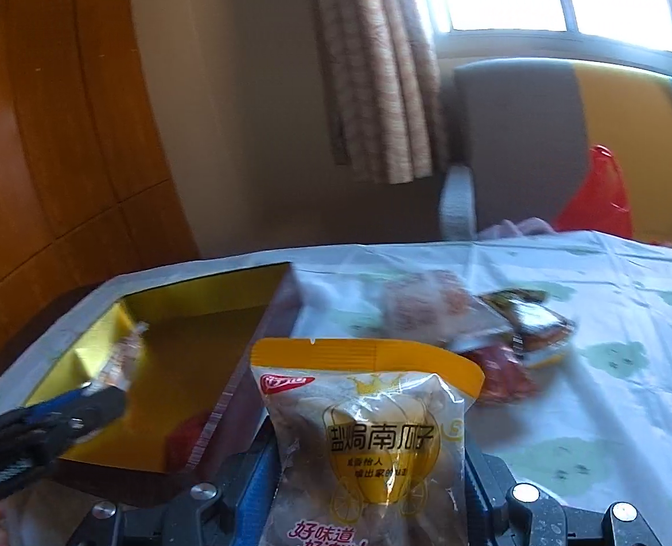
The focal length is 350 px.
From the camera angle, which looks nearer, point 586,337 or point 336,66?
point 586,337

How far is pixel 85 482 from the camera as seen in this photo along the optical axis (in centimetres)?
18.1

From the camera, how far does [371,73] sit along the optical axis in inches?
37.53

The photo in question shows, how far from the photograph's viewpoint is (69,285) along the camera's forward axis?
118.5cm

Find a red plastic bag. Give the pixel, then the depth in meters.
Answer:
(601, 194), 0.526 meters

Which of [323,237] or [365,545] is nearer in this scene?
[365,545]

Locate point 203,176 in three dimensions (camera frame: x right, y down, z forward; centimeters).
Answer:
(-69.0, -51.9, 171.1)

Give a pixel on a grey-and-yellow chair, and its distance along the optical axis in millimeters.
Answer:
(538, 131), 853 millimeters

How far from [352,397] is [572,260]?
396 mm

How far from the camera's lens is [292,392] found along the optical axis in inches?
3.81

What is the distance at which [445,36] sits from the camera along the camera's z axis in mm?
1074

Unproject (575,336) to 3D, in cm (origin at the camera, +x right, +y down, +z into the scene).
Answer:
(20.4, 4.7, 24.8)

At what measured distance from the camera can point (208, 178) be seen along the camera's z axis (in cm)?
170.1

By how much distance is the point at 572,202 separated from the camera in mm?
610

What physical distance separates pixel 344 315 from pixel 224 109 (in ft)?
4.910

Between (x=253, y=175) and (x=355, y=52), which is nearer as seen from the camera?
(x=355, y=52)

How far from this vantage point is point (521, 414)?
7.75 inches

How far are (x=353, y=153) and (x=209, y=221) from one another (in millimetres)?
1014

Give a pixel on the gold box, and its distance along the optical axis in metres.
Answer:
(205,288), 0.419 metres

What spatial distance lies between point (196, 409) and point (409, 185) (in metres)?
1.228
